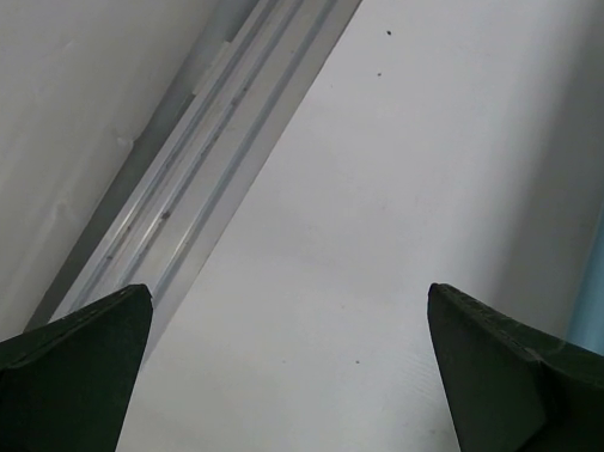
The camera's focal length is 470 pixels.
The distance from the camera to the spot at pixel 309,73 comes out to 42.5 cm.
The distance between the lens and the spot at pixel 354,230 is 35.9 cm.
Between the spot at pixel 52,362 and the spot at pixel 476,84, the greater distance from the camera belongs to the spot at pixel 476,84.
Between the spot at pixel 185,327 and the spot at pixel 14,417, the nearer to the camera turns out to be the spot at pixel 14,417.
